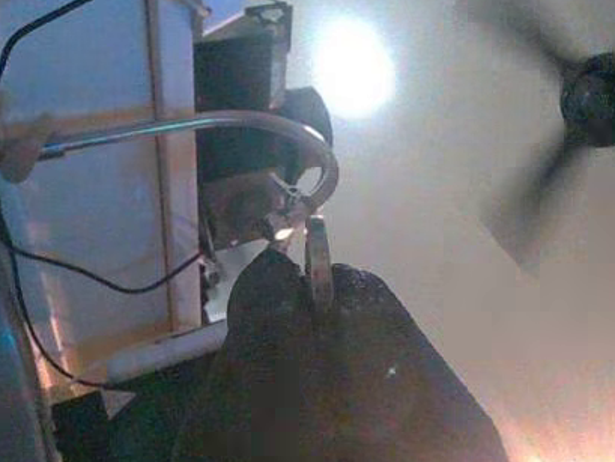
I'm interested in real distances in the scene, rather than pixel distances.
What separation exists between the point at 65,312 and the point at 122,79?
319mm

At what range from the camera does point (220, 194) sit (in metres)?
0.780

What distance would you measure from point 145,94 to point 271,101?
227 mm

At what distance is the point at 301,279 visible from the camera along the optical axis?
0.283 feet

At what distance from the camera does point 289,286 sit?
0.275 feet

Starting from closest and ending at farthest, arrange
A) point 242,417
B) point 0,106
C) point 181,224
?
point 242,417 < point 0,106 < point 181,224

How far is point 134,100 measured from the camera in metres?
0.619

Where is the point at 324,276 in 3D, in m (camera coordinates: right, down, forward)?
(0.002, 0.006, 0.082)

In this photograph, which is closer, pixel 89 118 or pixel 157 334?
pixel 89 118

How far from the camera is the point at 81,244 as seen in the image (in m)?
0.695

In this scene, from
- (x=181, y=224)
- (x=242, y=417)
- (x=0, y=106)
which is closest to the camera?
(x=242, y=417)

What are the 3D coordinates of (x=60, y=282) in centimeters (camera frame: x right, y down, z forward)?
(-30.1, 6.3, 71.1)

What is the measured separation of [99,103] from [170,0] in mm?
126

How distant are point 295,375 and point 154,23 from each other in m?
0.570

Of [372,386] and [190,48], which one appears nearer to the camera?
[372,386]

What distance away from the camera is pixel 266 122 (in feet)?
2.016

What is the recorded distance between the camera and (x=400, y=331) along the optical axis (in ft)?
0.259

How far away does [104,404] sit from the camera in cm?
66.0

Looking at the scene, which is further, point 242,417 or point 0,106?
point 0,106

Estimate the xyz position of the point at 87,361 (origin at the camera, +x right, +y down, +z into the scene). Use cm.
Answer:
(-30.6, 18.2, 81.2)

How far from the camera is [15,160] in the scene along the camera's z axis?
50.7 centimetres

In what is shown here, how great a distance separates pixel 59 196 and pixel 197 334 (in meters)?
0.249

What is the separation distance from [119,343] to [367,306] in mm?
801
